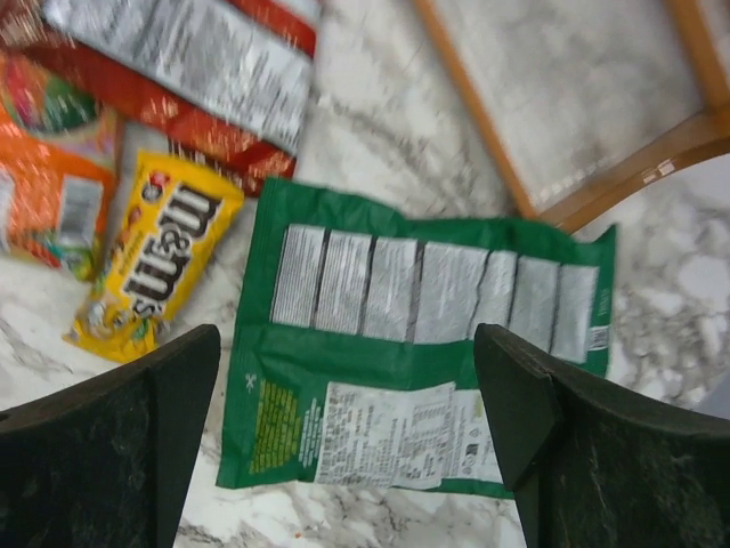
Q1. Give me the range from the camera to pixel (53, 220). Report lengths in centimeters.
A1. 23cm.

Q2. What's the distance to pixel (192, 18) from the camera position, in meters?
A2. 0.23m.

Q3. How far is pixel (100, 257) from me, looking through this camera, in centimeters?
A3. 25cm.

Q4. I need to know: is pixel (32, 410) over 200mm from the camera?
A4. No.

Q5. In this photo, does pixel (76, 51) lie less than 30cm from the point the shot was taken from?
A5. Yes.

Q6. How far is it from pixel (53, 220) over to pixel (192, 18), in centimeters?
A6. 13cm.

